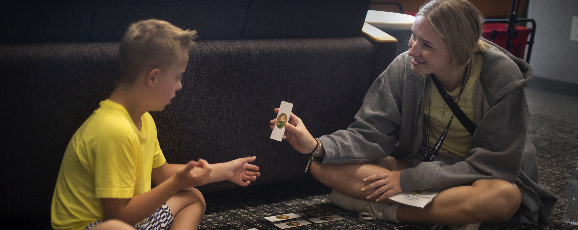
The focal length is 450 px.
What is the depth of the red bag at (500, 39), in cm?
345.3
